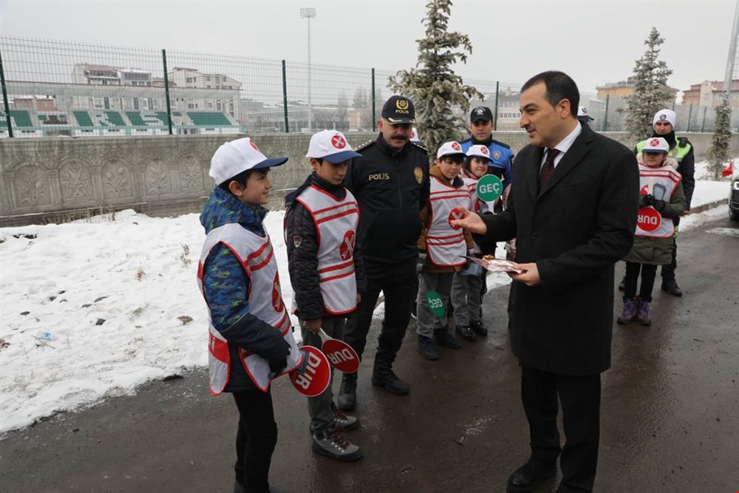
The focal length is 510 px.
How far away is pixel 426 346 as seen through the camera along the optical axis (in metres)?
4.88

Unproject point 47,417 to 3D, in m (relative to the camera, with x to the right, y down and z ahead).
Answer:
(-2.39, 1.27, 3.77)

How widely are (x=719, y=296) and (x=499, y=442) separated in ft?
16.1

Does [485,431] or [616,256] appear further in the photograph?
[485,431]

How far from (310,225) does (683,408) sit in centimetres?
330

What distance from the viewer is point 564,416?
2.81 m

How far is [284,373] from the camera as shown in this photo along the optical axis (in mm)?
2812

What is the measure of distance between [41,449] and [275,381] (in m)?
1.72

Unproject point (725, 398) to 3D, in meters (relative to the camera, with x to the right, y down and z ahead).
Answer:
(2.93, 1.25, 4.18)

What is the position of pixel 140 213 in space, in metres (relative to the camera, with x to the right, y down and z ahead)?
(-4.46, -0.65, 9.90)

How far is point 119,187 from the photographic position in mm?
9633

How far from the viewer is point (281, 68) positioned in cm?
1154

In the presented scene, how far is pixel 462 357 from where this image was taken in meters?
4.92

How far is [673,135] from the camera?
6.71m

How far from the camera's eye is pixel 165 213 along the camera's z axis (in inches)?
404

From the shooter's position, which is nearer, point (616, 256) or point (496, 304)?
point (616, 256)

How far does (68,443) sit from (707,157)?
24.4 meters

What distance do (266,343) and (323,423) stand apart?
1.21 m

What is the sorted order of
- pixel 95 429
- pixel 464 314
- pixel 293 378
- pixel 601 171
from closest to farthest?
1. pixel 601 171
2. pixel 293 378
3. pixel 95 429
4. pixel 464 314

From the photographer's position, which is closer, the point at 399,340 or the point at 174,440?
the point at 174,440

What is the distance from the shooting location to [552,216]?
2604 millimetres

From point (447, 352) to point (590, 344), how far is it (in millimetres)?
2466

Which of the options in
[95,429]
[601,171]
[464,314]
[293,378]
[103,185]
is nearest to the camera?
[601,171]
